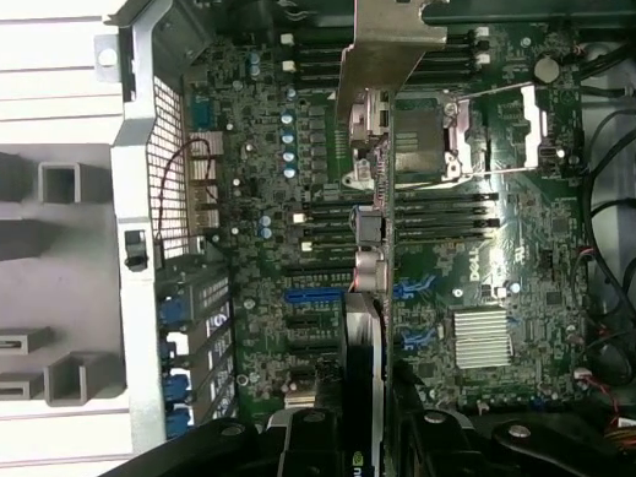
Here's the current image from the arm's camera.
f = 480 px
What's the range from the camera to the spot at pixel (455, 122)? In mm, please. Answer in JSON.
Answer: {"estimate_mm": 367}
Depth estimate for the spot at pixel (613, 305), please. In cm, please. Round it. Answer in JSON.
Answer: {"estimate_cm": 38}
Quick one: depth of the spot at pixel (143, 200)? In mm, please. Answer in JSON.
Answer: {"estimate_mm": 231}
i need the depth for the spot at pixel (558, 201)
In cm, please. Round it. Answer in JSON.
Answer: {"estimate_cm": 37}
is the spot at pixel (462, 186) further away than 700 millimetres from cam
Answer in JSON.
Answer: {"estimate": false}
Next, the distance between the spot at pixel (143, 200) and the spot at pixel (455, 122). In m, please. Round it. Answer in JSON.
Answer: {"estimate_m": 0.24}
